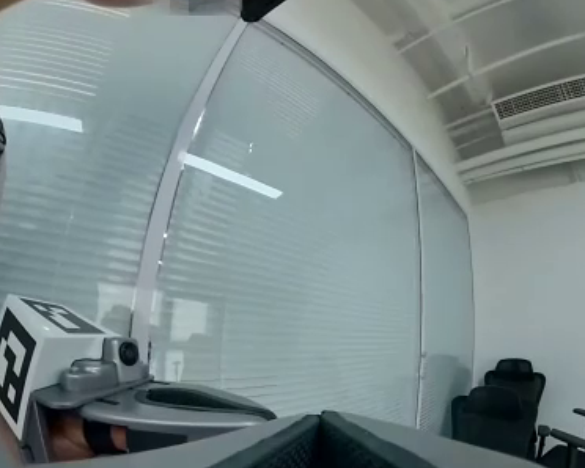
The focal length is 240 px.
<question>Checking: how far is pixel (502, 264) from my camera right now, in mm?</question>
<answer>About 1655 mm</answer>
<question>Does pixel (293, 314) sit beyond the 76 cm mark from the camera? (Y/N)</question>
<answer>N</answer>
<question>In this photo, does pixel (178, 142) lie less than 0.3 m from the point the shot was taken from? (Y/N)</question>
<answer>N</answer>
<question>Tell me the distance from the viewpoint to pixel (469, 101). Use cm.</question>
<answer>About 184.8 cm</answer>
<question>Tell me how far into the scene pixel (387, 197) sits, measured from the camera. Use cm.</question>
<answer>About 102.6 cm</answer>
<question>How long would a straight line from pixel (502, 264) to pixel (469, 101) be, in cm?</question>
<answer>About 158.4 cm</answer>
